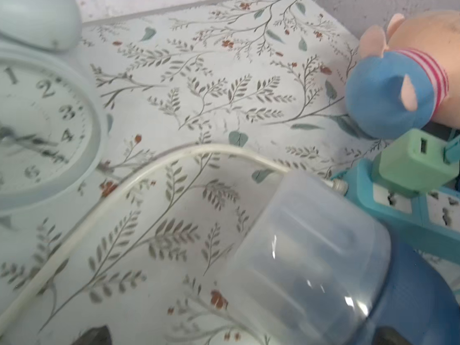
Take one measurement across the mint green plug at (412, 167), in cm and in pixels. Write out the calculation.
True span: about 4.3 cm
Edge pixels: (396, 140), (428, 191)
Span in pixels = sqrt((428 - 396)^2 + (191 - 140)^2) = 60 px
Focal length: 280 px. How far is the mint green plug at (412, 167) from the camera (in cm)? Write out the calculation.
Depth = focal length * true span / span in pixels = 280 * 4.3 / 60 = 20.1 cm
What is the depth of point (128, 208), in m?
0.202
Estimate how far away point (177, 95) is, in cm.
26.7
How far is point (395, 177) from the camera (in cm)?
20.9
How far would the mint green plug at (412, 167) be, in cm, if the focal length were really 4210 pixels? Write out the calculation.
Depth = focal length * true span / span in pixels = 4210 * 4.3 / 60 = 301.7 cm
